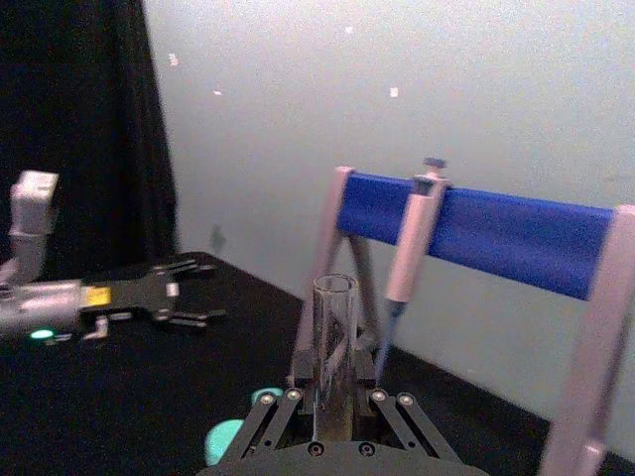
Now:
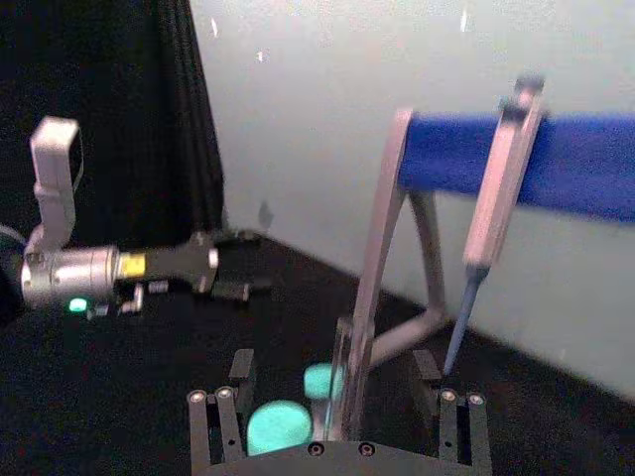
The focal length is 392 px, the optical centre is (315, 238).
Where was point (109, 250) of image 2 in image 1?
[76, 284]
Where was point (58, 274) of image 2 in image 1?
[25, 306]
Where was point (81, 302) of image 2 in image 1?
[46, 332]
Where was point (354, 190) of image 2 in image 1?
[301, 223]
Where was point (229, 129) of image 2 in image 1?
[184, 155]
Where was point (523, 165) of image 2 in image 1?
[431, 225]
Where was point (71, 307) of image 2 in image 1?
[34, 336]
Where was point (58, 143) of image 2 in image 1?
[39, 194]
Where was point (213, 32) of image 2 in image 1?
[171, 62]
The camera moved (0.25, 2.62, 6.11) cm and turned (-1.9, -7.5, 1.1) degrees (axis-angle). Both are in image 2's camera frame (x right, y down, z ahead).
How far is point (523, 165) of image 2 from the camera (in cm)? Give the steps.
In image 1: (431, 225)
Lens distortion: small
Without the rotation = (431, 225) rotated by (1.9, 7.5, -1.1) degrees = (489, 208)
Parallax in y = 208 - 165 = 43 px
Pixels from centre = 208 - 238 = -30 px
Depth = (focal length · move down - pixels from centre · move ahead) / parallax = (392 · 2.62 - (-30) · 6.11) / 43 = (1027.04 - (-183.3)) / 43 = 1210.34 / 43 = 28.1 cm
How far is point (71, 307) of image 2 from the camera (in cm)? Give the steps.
In image 1: (34, 336)
Lens distortion: small
Without the rotation = (34, 336) rotated by (1.9, 7.5, -1.1) degrees = (109, 320)
Parallax in x = 109 - 71 = 38 px
Pixels from centre = 109 - 315 = -206 px
Depth = (focal length · move right - pixels from centre · move ahead) / parallax = (392 · 0.25 - (-206) · 6.11) / 38 = (98 - (-1258.66)) / 38 = 1356.66 / 38 = 35.7 cm
